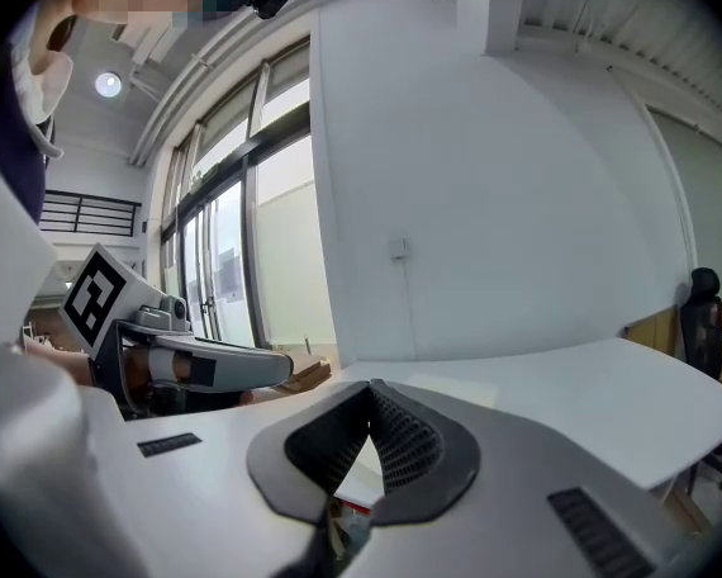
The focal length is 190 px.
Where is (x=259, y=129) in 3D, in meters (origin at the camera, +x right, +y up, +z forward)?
(-1.048, 1.594, 1.473)

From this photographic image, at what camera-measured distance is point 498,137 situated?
59.4 cm

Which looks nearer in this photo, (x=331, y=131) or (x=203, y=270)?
(x=331, y=131)

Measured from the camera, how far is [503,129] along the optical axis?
0.579 metres

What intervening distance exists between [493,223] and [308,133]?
1556 mm

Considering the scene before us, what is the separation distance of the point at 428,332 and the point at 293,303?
999 millimetres

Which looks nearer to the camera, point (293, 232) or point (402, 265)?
point (402, 265)

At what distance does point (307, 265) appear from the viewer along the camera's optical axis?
131.5 cm

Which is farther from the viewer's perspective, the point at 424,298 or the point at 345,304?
the point at 345,304

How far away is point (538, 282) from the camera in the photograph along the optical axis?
0.589 metres

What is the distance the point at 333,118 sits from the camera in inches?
34.07

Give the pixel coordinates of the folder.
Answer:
(471, 380)

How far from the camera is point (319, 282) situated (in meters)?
1.279

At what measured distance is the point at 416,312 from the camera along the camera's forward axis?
0.792 m

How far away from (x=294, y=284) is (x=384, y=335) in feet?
2.705

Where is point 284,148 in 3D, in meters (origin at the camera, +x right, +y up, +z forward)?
(-0.686, 1.225, 1.403)

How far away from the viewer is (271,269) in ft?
4.787

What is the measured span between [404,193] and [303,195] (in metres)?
0.878
